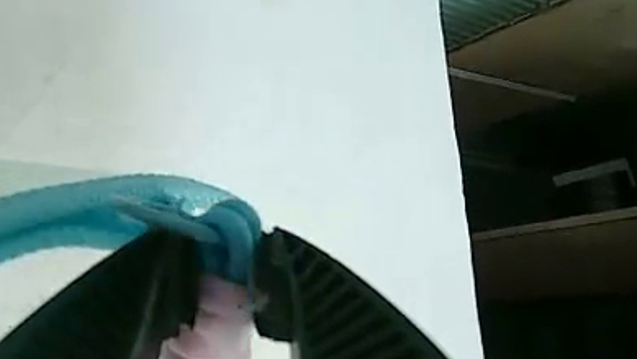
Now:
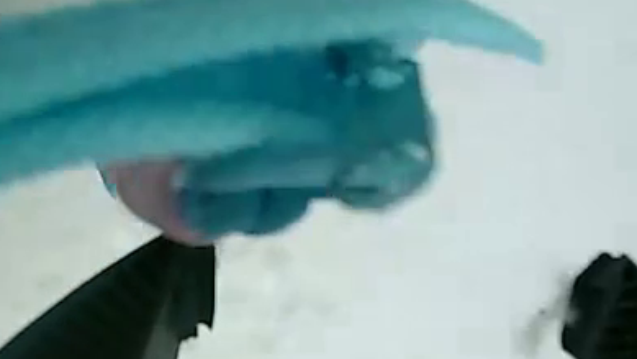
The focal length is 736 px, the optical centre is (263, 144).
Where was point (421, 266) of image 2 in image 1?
out of view
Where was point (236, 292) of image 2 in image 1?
out of view
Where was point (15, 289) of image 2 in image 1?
out of view
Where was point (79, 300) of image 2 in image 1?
on the gripper
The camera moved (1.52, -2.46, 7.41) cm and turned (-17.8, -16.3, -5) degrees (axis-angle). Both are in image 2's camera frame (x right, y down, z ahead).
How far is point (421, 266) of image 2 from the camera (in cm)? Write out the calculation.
In image 1: out of view, so can't triangulate
Depth by eye ≈ 32.8 cm
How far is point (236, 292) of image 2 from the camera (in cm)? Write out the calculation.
In image 1: out of view, so can't triangulate
Depth by eye ≈ 29.4 cm
